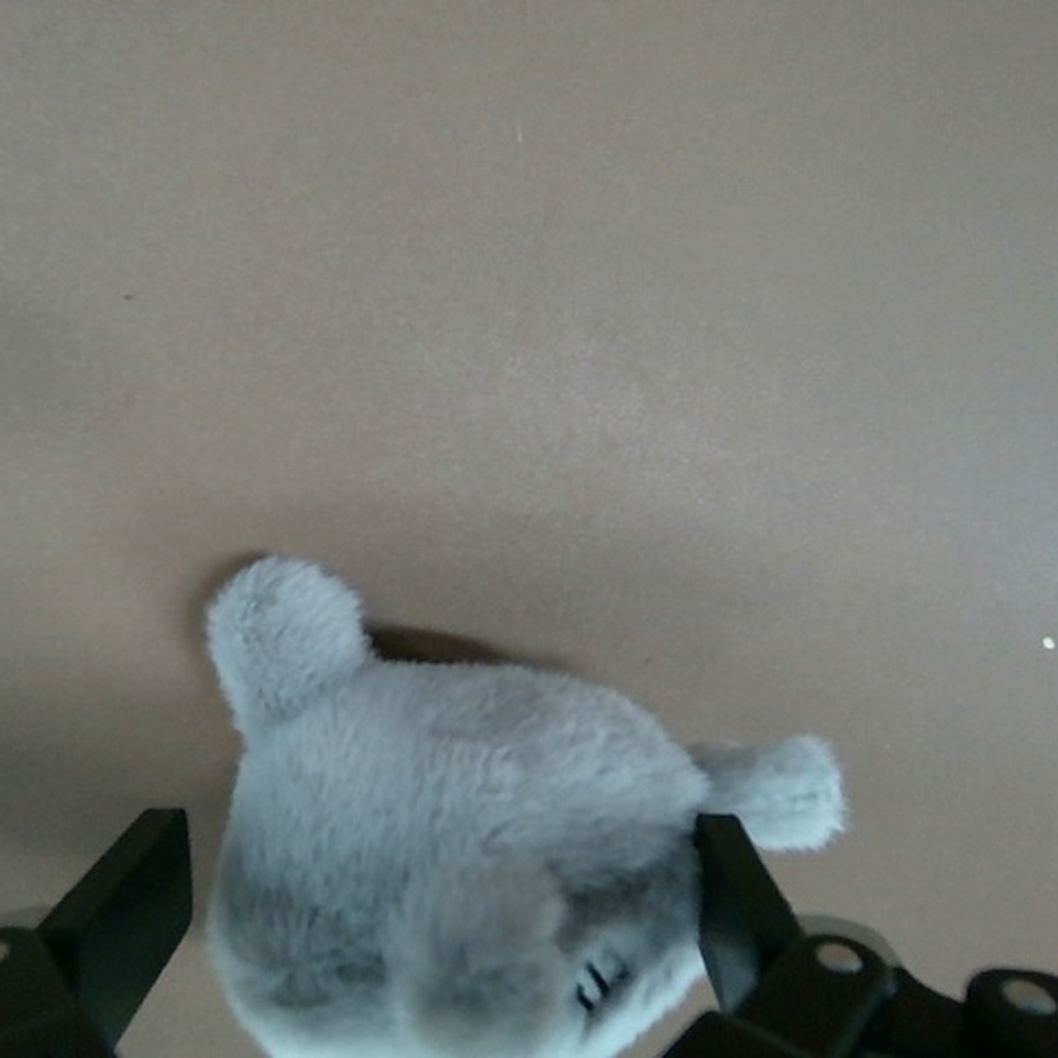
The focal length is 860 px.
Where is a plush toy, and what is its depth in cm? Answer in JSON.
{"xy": [459, 869], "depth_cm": 13.6}
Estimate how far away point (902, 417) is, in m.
0.22
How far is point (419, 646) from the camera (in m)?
0.19
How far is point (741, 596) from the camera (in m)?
0.21
